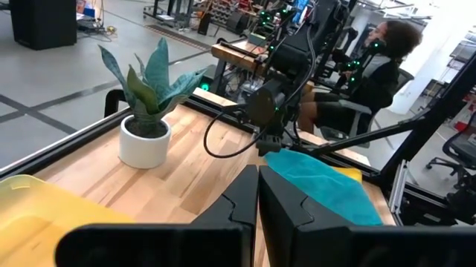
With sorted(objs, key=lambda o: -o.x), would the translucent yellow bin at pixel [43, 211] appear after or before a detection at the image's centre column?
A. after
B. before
A
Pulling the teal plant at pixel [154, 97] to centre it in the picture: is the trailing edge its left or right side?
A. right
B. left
B
